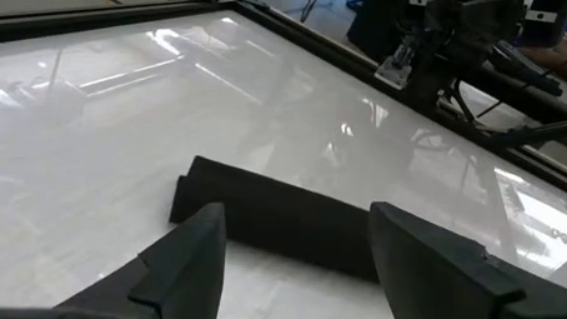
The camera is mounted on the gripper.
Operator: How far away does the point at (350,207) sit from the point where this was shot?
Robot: approximately 0.317 m
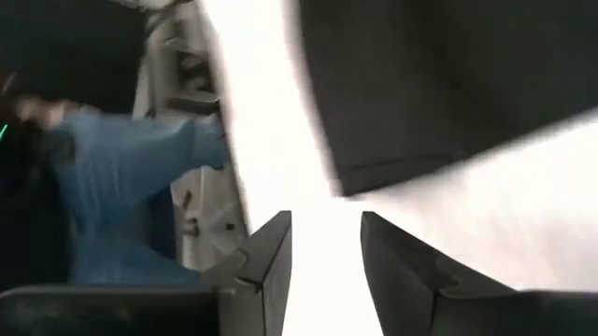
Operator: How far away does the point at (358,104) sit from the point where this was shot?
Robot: approximately 0.173 m
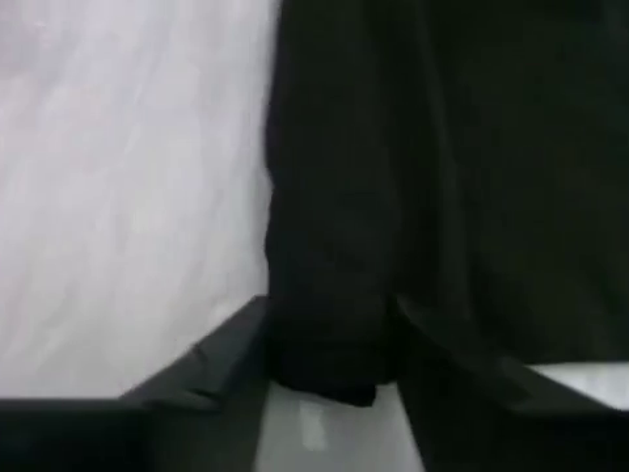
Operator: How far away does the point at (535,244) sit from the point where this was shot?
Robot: approximately 0.143 m
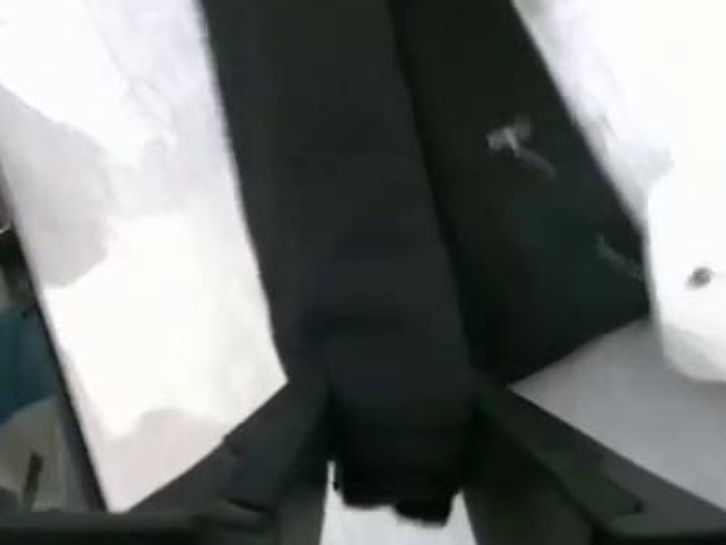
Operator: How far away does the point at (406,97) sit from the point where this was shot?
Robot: approximately 0.119 m
